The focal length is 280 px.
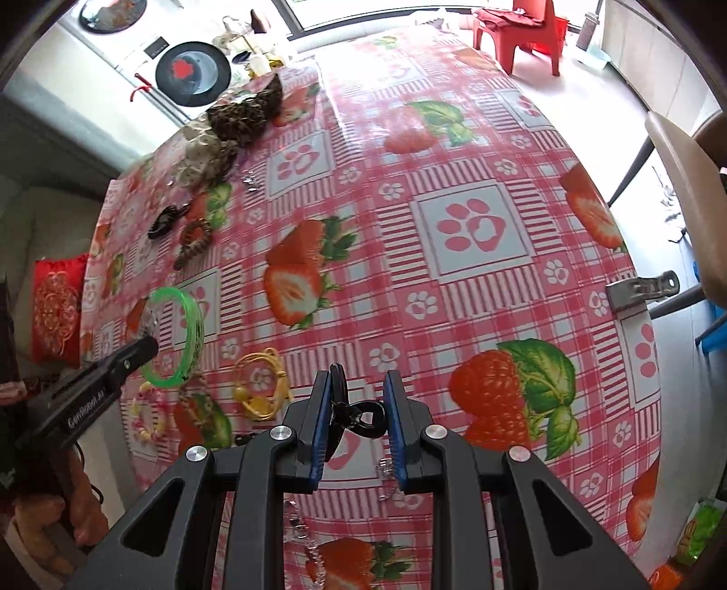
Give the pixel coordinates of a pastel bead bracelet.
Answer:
[146,417]

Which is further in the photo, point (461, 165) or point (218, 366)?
point (218, 366)

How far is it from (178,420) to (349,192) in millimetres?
268

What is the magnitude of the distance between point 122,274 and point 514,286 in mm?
507

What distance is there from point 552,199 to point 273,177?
257mm

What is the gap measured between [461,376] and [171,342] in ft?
0.898

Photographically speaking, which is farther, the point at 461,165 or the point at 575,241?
the point at 461,165

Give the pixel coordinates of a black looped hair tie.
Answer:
[364, 417]

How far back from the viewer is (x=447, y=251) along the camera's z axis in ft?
0.594

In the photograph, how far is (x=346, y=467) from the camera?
0.544 feet

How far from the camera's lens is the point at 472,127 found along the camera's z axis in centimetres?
19.9

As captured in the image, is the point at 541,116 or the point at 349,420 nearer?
the point at 349,420

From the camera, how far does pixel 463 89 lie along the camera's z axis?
0.698ft

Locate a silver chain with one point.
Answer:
(300,532)

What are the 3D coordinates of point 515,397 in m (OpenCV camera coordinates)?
(0.097, 0.054, 0.145)

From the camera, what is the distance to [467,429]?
0.493ft

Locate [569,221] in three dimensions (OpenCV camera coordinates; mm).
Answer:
(160, -66, 157)

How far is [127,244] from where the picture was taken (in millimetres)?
350

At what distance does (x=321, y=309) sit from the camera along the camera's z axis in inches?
7.85

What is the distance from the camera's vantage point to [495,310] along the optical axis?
0.532 ft

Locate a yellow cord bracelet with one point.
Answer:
(262,381)
